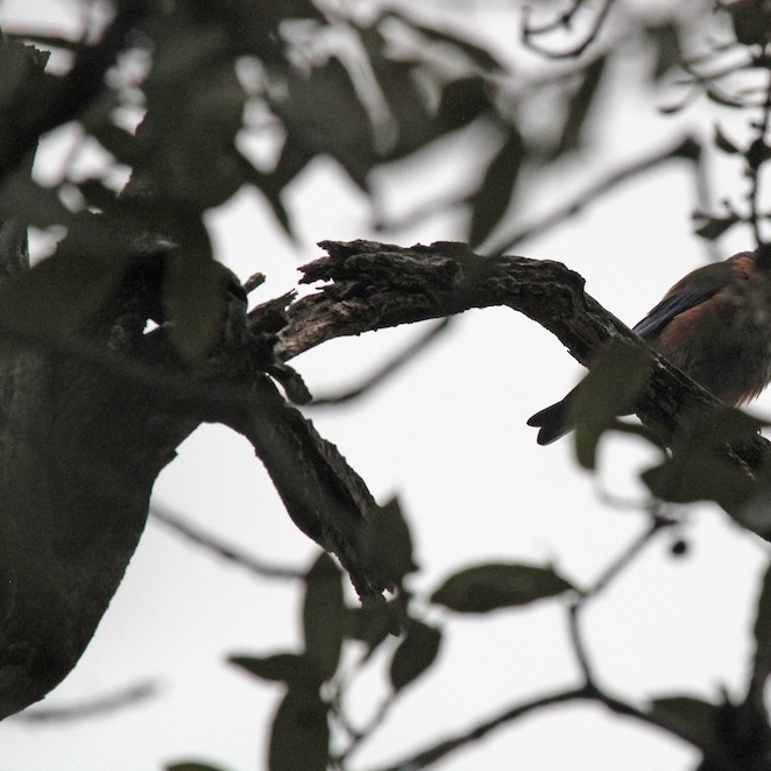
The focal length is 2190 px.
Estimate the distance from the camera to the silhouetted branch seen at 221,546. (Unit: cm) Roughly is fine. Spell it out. one hundred seven centimetres
